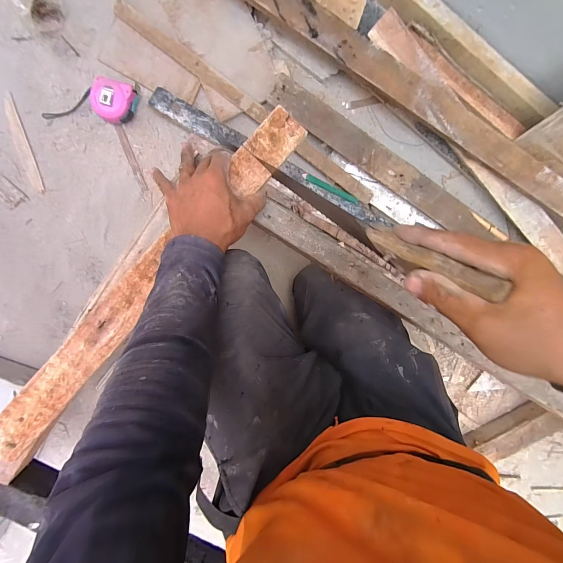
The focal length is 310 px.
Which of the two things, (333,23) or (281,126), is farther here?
(333,23)

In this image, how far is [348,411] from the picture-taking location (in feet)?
1.473

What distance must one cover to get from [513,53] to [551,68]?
3.03 inches

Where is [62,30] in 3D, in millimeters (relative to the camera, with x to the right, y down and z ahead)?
(-431, -493, 613)

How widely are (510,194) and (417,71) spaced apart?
1.105 ft

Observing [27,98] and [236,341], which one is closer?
[236,341]

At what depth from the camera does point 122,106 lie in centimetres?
60.8

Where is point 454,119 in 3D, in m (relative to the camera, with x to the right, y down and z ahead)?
(0.346, -0.326, 0.625)

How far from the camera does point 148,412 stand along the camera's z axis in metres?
0.243

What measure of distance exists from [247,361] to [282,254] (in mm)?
366

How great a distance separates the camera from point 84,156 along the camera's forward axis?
641mm

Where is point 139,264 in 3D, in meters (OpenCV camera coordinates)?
(-0.186, -0.022, 0.408)

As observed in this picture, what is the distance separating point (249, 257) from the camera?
42.7 centimetres

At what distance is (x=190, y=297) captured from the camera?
1.030ft

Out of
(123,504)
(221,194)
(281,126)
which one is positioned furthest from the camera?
(281,126)

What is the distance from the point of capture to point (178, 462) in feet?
0.772

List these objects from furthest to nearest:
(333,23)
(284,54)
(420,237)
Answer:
(284,54) → (333,23) → (420,237)

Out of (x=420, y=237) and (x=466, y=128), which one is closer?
(x=420, y=237)

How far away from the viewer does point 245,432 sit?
37.9 centimetres

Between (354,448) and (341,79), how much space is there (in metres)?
0.728

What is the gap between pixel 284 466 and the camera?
391mm

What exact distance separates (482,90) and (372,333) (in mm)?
590

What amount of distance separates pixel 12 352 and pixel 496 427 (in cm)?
113.3
